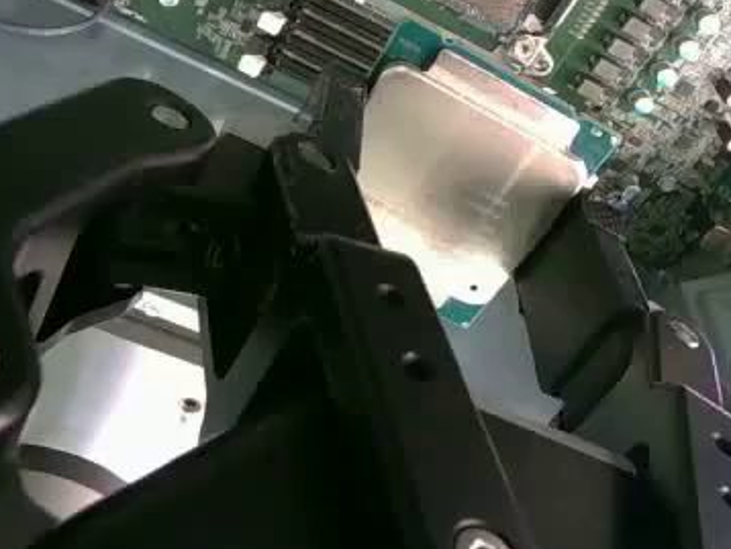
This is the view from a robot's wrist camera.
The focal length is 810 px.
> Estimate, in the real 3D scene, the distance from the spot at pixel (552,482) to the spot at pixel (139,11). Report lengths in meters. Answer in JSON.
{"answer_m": 0.291}
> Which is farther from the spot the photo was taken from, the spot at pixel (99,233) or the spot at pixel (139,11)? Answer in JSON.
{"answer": "spot at pixel (139,11)"}
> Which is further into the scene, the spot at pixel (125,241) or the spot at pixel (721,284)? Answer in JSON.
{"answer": "spot at pixel (721,284)"}
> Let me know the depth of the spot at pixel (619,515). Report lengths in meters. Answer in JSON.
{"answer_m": 0.086}
